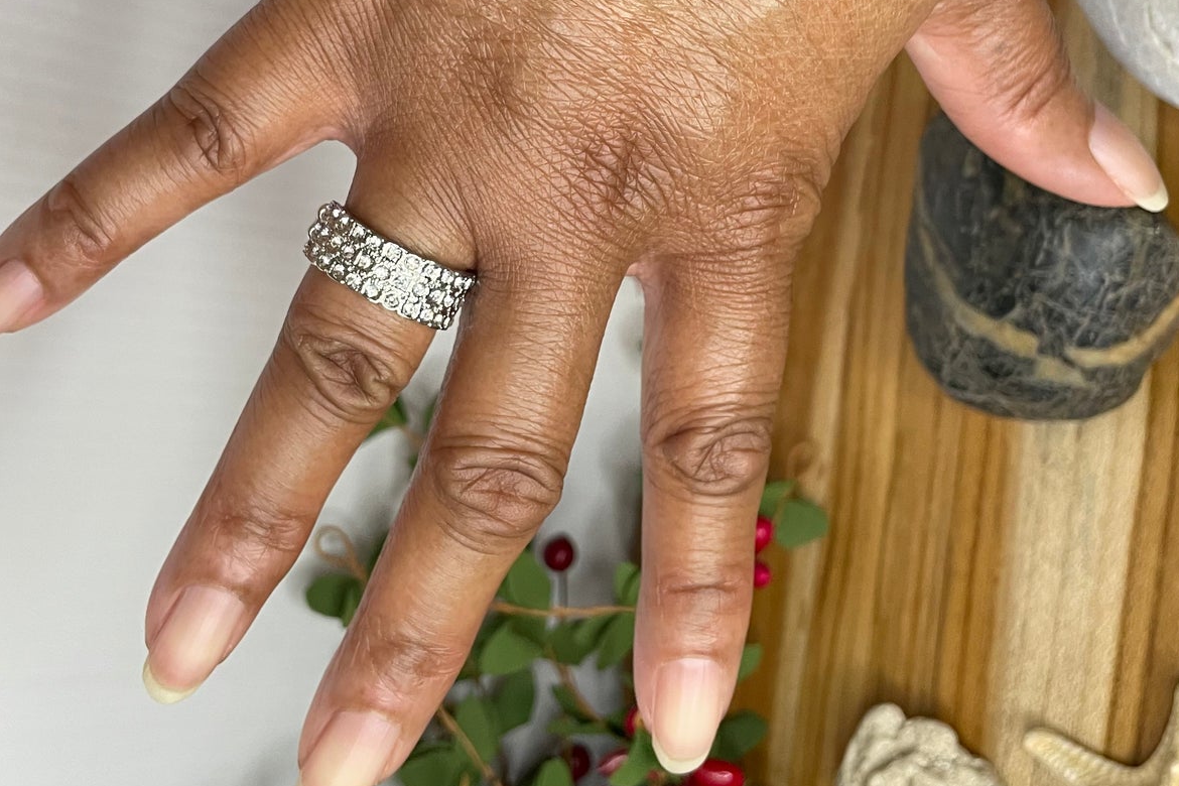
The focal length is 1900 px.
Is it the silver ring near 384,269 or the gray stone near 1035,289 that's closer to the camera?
The silver ring.
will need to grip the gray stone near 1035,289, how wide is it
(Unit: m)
About 0.037m.
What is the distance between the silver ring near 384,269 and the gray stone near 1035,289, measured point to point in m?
About 0.115m.
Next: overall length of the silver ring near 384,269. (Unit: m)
About 0.022m.
